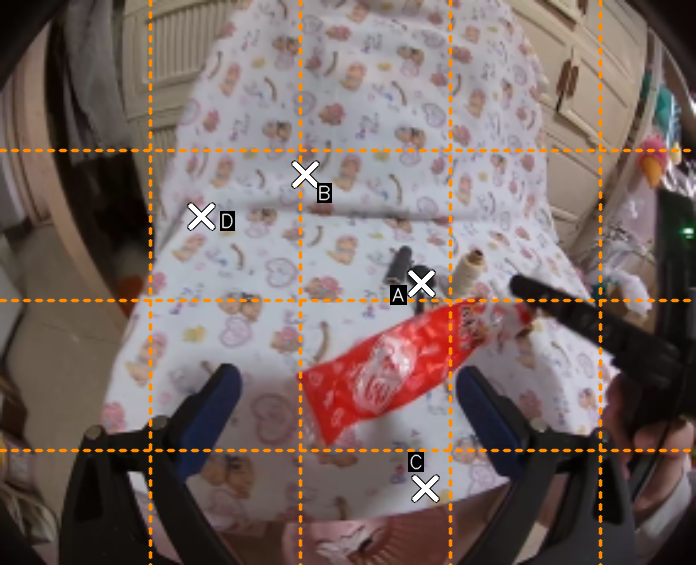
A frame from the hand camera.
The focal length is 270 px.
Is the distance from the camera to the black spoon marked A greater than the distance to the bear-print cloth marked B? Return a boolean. False
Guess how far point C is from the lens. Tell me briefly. 0.130 meters, roughly.
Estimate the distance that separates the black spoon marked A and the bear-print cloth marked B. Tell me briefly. Estimated: 0.186 meters.
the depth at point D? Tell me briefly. Roughly 0.276 meters from the viewpoint.
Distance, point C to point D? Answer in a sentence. That's roughly 0.342 meters.
